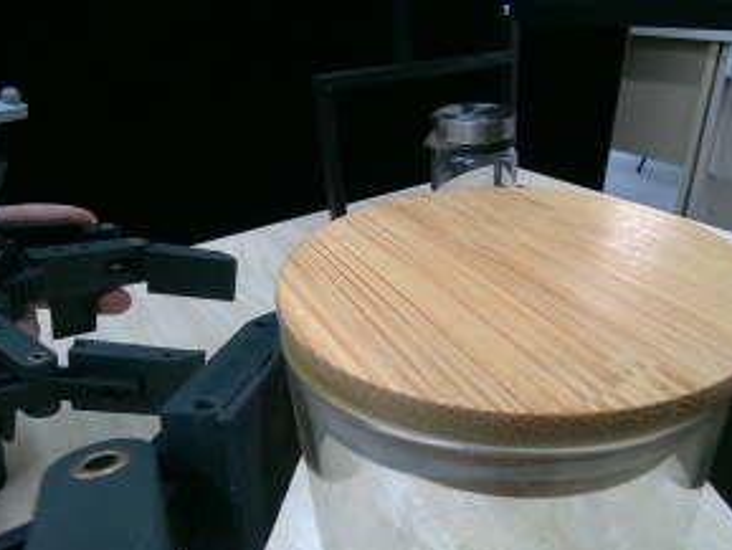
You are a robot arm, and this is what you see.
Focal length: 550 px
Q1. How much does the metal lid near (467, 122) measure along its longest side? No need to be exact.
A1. 2in

